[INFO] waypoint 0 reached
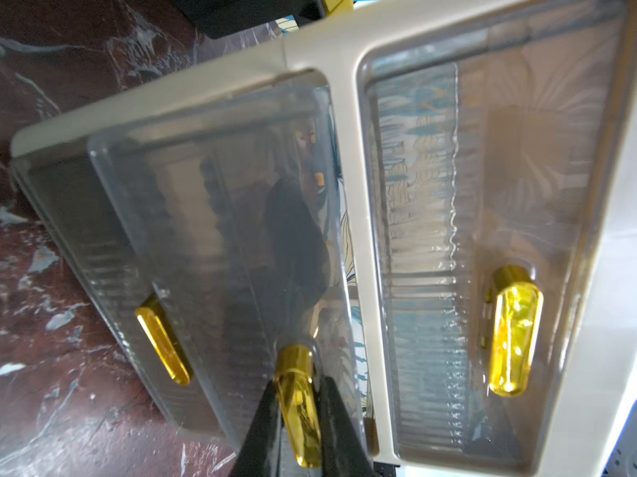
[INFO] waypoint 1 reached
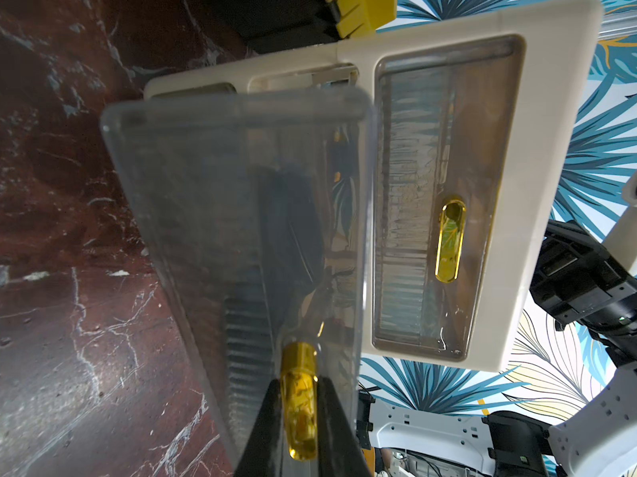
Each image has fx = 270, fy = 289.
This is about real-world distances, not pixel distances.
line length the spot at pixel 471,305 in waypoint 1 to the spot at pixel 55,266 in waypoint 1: 0.25 metres
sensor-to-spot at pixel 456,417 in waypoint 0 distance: 0.14 metres
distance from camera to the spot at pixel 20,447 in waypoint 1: 0.14 metres
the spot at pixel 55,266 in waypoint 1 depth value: 0.15 metres
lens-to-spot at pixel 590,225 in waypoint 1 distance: 0.67 metres
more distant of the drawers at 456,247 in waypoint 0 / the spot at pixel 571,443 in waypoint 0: The spot at pixel 571,443 in waypoint 0
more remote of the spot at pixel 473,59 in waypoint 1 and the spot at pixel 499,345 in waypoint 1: The spot at pixel 499,345 in waypoint 1
